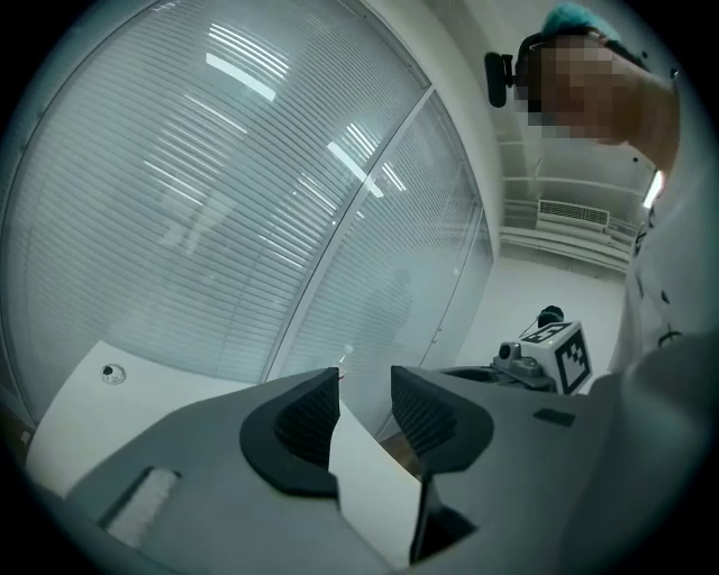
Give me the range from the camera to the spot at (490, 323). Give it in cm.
~187.2 cm
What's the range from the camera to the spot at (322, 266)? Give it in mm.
~515 mm
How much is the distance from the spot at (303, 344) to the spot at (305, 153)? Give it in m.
~0.639 m
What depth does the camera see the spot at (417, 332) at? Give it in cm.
~106.3 cm
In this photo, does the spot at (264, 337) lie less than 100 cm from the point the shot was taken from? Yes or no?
yes
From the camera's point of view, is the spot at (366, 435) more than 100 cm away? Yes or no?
no
